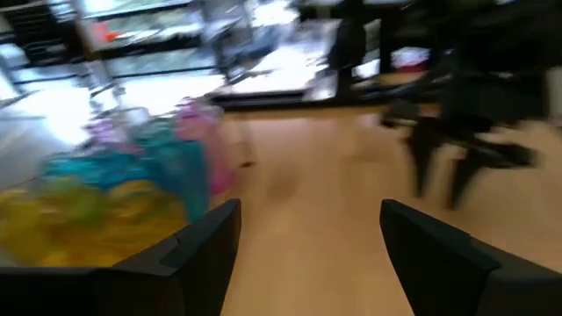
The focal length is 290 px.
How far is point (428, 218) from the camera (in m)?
0.088
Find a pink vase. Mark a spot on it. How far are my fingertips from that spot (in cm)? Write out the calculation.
Where the fingertips would meet: pixel (309, 210), depth ≈ 11.0 cm
Pink vase: pixel (196, 123), depth ≈ 34.6 cm
Forward = object depth - fingertip depth = 34.6 - 11.0 = 23.6 cm
Right of the fingertips ≈ -11.6 cm
Down from the fingertips ≈ -6.5 cm
Straight-line distance = √(forward² + right² + down²) = √(23.6² + (-11.6)² + (-6.5)²) = 27.1 cm
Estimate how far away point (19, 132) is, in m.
2.784
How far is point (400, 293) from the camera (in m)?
0.289
